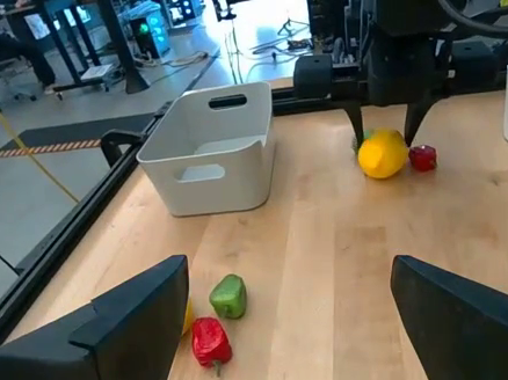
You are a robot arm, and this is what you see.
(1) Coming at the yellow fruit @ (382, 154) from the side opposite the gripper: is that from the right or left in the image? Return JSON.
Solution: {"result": "right"}
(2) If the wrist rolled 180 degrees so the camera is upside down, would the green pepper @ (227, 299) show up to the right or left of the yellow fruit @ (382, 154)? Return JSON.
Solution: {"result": "right"}
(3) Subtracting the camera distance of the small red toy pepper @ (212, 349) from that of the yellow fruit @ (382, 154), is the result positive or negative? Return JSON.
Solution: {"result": "positive"}
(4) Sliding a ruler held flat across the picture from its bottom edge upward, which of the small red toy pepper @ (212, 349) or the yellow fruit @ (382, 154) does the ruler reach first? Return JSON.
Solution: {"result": "the small red toy pepper"}
